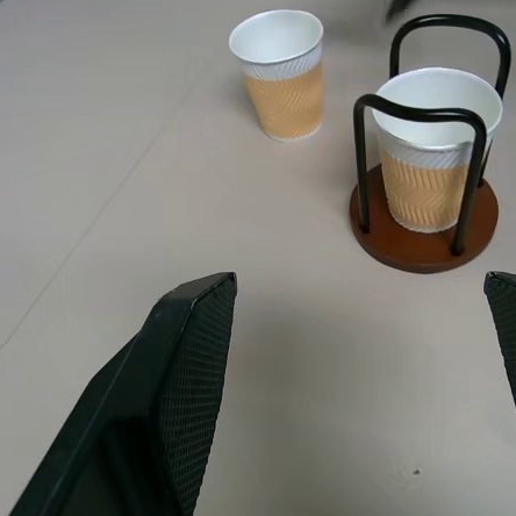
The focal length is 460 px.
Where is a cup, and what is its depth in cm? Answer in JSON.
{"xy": [277, 44], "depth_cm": 37.7}
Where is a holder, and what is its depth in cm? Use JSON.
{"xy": [406, 250], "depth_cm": 31.3}
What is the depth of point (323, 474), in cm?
24.6
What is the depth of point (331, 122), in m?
0.402
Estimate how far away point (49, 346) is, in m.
0.319
